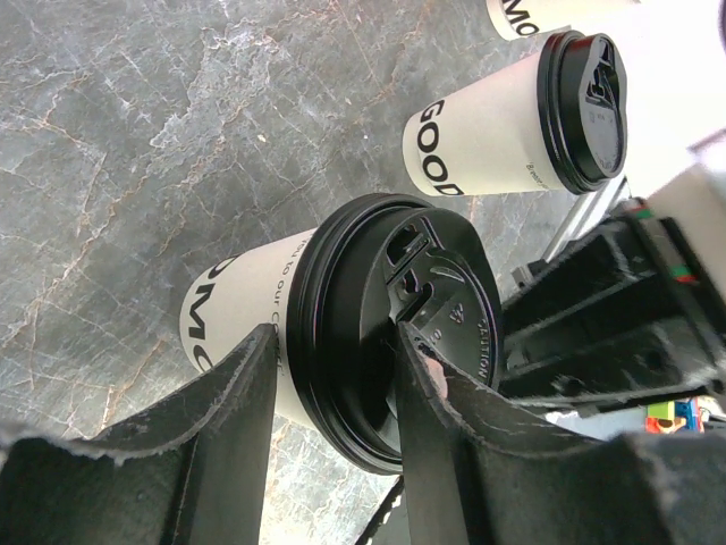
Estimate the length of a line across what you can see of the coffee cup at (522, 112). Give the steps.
Physical size ≈ 12.5 cm
Edges: (415, 114), (625, 111)
Size in pixels = sqrt((625 - 415)^2 + (114 - 111)^2) = 210 px
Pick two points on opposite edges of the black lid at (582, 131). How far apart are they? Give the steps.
Physical size ≈ 8.3 cm
Edges: (580, 33), (584, 192)
Size in pixels = sqrt((584 - 580)^2 + (192 - 33)^2) = 159 px
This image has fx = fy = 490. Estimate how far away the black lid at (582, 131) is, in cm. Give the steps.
Distance = focal length * physical size / size in pixels = 490 * 8.3 / 159 = 25.6 cm
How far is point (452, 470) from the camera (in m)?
0.069
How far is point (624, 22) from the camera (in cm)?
54.7
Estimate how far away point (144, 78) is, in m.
0.217
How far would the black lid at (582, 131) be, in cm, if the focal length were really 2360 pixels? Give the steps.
Distance = focal length * physical size / size in pixels = 2360 * 8.3 / 159 = 123.2 cm
